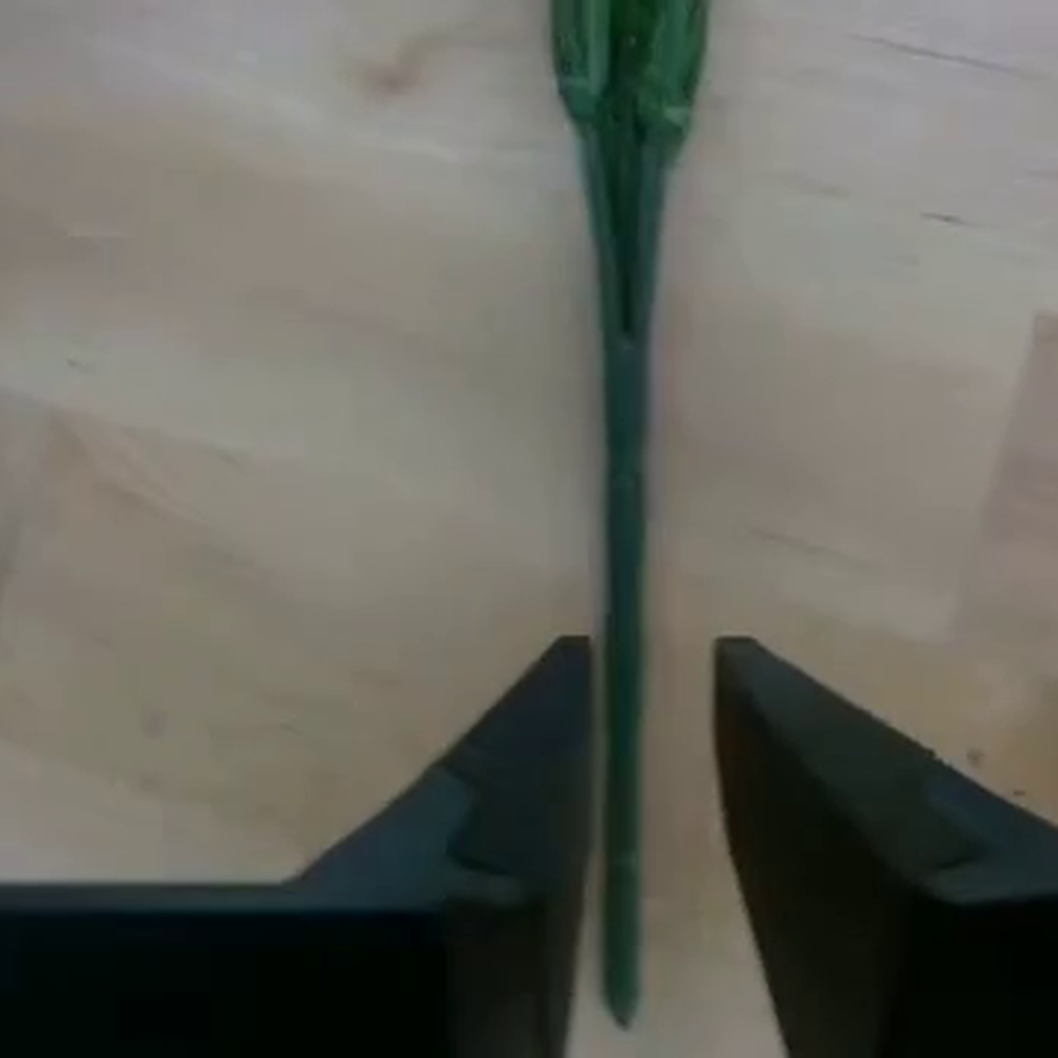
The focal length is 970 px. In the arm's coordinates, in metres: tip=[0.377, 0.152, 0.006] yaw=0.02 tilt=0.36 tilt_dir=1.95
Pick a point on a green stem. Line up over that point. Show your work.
Green stem: pixel (625, 444)
Spot straight below the gripper: (680, 662)
Gap right in the picture ~ -0.006 m
Gap up in the picture ~ 0.028 m
Picture right, in the arm's axes = (cos(yaw), sin(yaw)) = (cos(0.02), sin(0.02)) = (1.000, 0.020)
Picture up, in the arm's axes = (-sin(yaw), cos(yaw)) = (-0.020, 1.000)
Move = gap right * picture right + gap up * picture up = -0.006 * (1.000, 0.020) + 0.028 * (-0.020, 1.000) = (-0.007, 0.028) m
New position = tip + move = (0.377, 0.152) + (-0.007, 0.028) = (0.370, 0.180) m
Length of the move = sqrt((-0.007)**2 + 0.028**2) = 0.029 m
Lined up before the move (within 0.02 m)? 0.029 >= 0.02, so no
